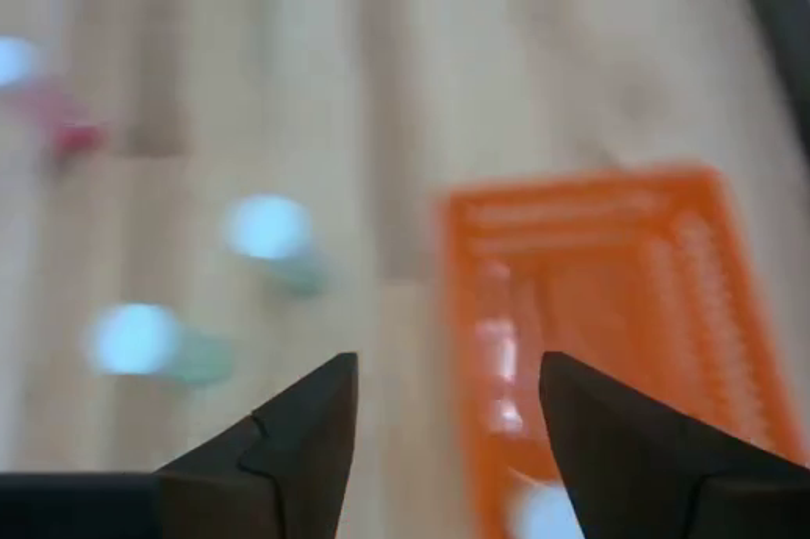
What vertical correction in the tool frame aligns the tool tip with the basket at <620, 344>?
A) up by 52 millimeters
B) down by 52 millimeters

B)

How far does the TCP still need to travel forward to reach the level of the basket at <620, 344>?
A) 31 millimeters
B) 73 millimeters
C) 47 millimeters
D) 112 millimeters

D)

